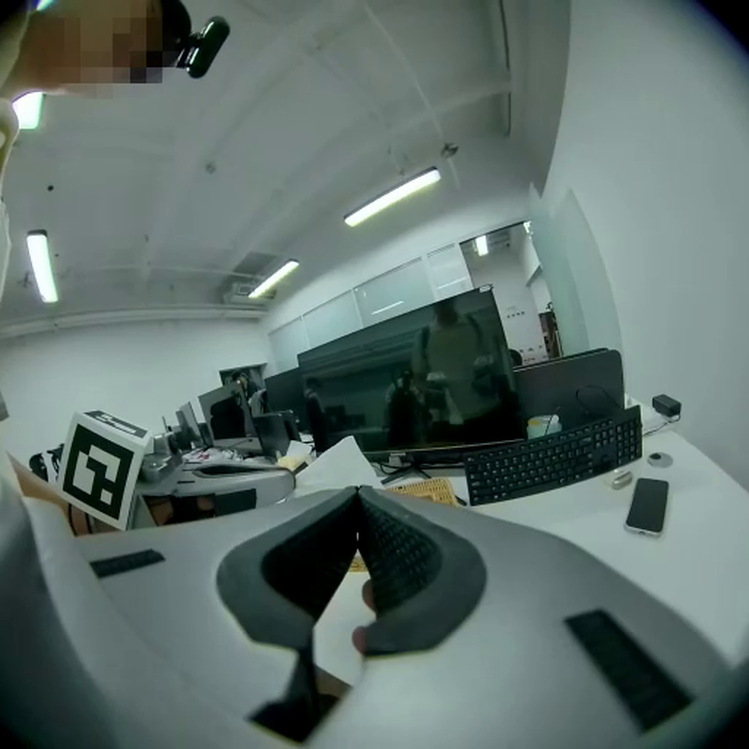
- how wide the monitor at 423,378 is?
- ~34.2 cm
